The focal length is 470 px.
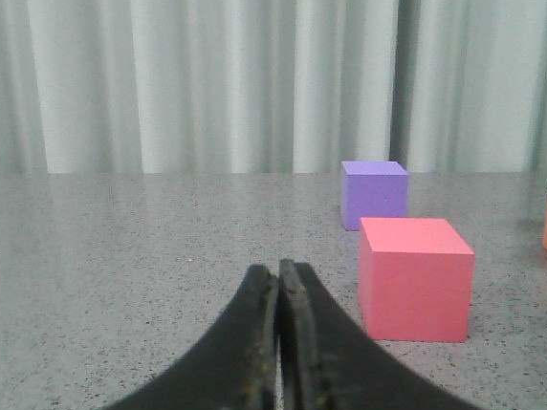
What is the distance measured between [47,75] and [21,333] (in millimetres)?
472

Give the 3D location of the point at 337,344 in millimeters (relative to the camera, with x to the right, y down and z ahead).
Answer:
(11, 23, 79)

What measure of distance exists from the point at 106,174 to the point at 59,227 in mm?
231

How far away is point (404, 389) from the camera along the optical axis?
2.59 inches

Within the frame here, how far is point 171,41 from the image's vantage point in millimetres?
677

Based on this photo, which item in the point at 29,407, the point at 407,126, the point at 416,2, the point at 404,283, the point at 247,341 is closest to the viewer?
the point at 247,341

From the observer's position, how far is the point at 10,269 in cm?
40.5

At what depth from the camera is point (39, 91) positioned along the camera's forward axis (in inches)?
26.46

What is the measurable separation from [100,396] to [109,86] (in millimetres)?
557

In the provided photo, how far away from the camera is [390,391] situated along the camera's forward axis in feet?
0.21

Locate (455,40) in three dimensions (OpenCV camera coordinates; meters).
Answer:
(0.266, -0.240, 0.680)

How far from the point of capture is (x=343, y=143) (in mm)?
733

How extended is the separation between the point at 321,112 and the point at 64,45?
1.251ft

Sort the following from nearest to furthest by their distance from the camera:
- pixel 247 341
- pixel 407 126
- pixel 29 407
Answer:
pixel 247 341 < pixel 29 407 < pixel 407 126

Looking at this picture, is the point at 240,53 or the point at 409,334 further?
the point at 240,53

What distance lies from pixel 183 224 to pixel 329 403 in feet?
1.48

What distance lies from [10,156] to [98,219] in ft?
1.03

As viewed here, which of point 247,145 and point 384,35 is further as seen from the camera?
point 247,145

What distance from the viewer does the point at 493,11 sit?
2.172ft

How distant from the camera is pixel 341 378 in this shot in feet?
0.22

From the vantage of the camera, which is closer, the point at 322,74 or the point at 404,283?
the point at 404,283

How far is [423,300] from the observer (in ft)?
0.95

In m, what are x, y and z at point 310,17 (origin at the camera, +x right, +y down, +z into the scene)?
(0.051, -0.260, 0.644)
